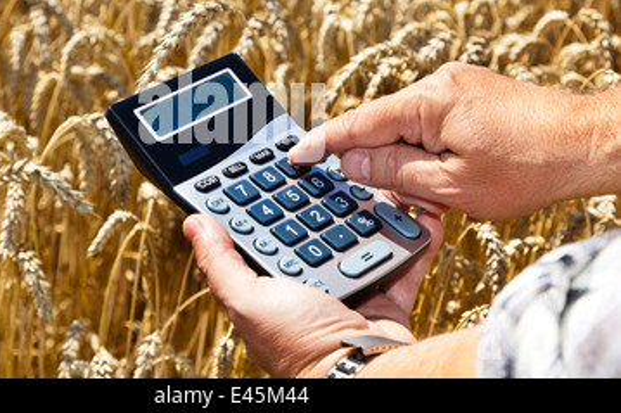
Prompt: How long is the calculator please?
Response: 0.155 metres

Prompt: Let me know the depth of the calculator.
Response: 0.687 metres

